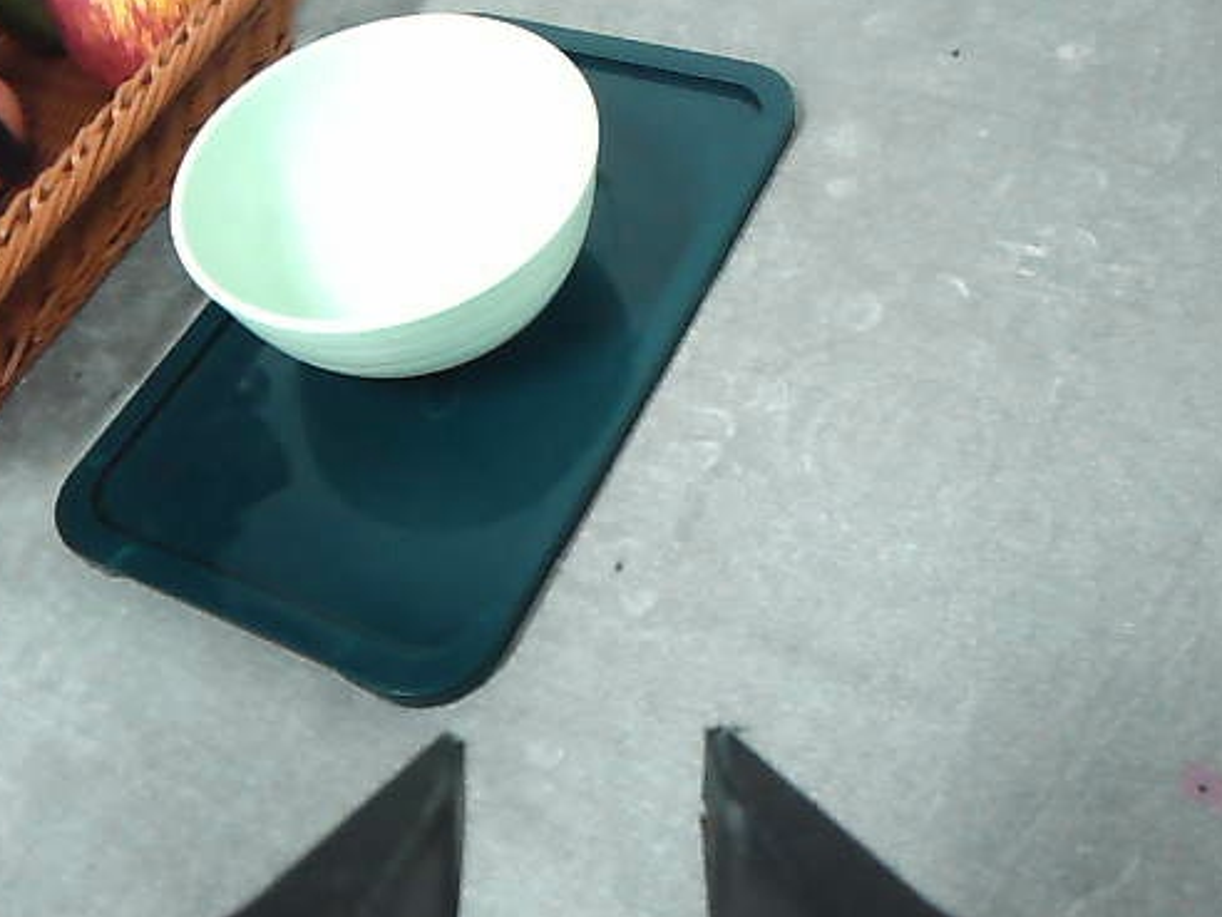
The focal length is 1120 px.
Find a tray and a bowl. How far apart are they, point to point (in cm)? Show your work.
Tray: at (378, 525), depth ≈ 34.4 cm
Bowl: at (386, 197), depth ≈ 39.1 cm
Offset in the image plane ≈ 11.3 cm
Depth offset = 39.1 - 34.4 = 4.7 cm
Total distance = sqrt(offset in the image plane^2 + depth offset^2) = sqrt(11.3^2 + 4.7^2) = 12.2 cm
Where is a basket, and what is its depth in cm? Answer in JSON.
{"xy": [108, 147], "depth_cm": 37.2}
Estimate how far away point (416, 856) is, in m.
0.10
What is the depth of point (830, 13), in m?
0.44
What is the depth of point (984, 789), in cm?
28.1
